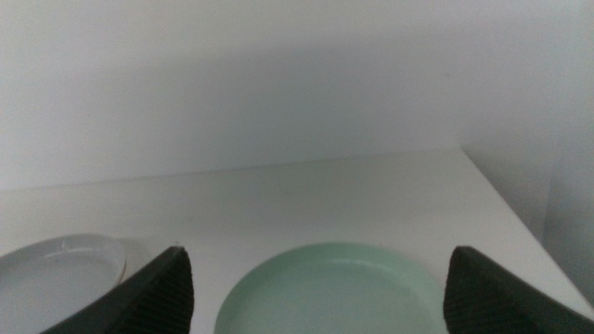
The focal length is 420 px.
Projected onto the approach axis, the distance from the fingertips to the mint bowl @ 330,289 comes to 221 millimetres.
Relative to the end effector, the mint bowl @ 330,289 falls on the right.
